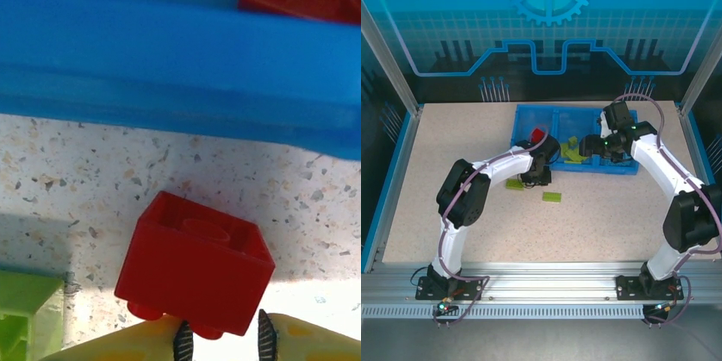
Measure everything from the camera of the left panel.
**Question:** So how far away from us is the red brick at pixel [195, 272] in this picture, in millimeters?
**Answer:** 75

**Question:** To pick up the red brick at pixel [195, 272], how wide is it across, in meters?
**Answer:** 0.032

